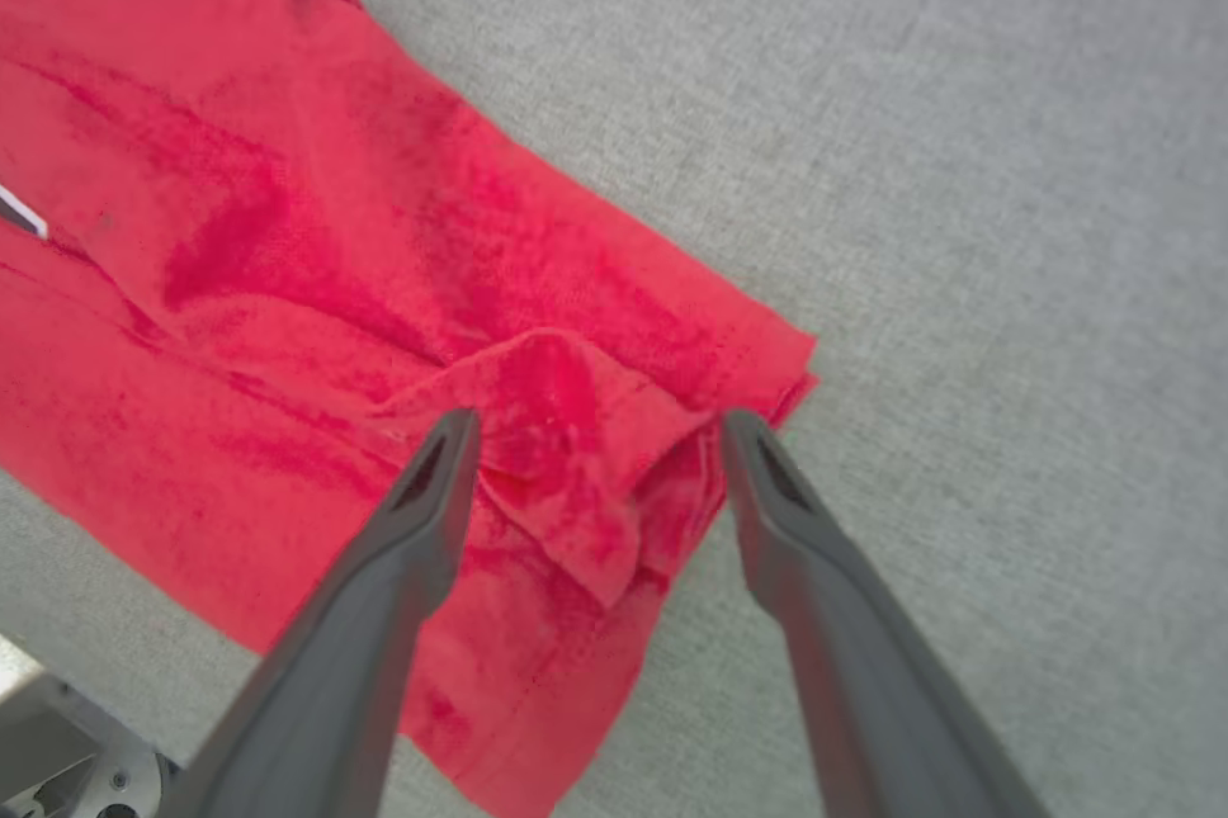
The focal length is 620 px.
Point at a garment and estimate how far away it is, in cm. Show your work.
Position in the image: (242, 260)
Edge pixels: (69, 515), (408, 57)
Span in pixels = √((408 − 69)² + (515 − 57)²) = 570 px
Actual span ≈ 14.0 cm
Depth = focal length × actual span ÷ span in pixels = 620 × 14.0 ÷ 570 = 15.2 cm
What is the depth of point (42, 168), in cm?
15.2
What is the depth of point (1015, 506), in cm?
14.5
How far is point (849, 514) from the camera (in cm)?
14.6
